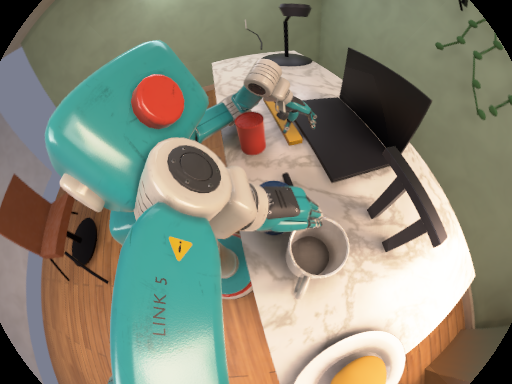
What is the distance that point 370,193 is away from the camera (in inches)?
13.65

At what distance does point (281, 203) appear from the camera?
16.1 centimetres

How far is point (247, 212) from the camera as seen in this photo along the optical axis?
118 millimetres

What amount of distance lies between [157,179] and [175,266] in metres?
0.042

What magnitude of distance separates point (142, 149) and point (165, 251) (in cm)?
7.5

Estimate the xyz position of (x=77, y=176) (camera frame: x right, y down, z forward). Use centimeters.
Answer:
(-11.9, -1.0, 7.1)

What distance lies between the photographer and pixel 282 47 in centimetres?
187.1

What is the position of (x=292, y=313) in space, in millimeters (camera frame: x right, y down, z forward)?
(64, 213, 247)

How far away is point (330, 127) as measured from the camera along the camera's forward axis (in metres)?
0.452

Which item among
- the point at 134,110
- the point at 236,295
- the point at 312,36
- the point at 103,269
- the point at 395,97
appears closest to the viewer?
the point at 134,110

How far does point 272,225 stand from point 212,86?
2685 mm

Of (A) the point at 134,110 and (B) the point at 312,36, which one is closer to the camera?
(A) the point at 134,110

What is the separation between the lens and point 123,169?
8.7cm

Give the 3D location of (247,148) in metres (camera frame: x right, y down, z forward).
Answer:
(-0.021, -0.108, 0.420)

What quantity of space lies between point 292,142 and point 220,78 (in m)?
0.623

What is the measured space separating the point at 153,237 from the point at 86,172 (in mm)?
68

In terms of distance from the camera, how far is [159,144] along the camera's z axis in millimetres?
88

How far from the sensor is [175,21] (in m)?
1.220

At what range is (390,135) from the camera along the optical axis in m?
0.363

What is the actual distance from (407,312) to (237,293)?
30.40 inches

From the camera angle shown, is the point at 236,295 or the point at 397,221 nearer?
the point at 397,221

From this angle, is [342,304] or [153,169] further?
[342,304]

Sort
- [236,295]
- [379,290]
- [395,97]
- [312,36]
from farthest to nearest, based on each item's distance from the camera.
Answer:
1. [312,36]
2. [236,295]
3. [395,97]
4. [379,290]
